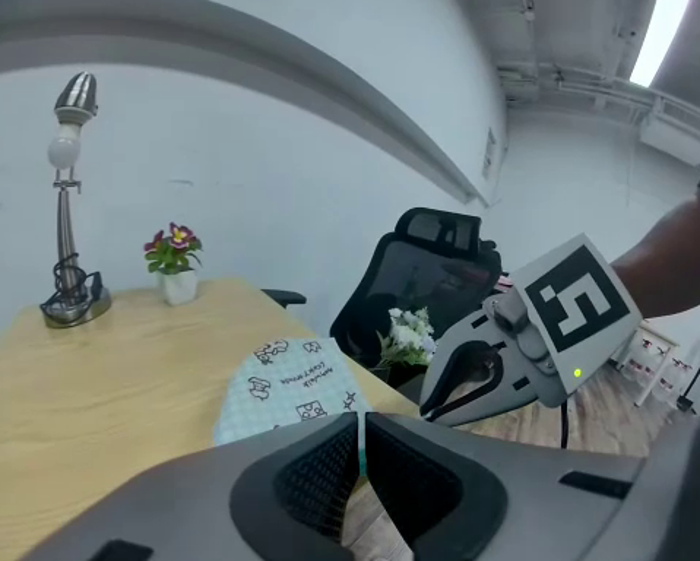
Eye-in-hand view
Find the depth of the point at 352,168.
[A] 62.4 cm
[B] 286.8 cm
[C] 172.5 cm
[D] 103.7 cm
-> D
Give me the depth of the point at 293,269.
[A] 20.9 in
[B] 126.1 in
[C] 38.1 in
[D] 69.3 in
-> C
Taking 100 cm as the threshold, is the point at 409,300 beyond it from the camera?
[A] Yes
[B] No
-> B
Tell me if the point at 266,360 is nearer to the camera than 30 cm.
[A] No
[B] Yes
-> B
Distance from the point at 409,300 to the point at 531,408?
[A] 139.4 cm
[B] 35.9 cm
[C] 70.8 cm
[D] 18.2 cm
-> A
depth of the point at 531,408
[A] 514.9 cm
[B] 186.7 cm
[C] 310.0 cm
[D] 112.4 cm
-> D
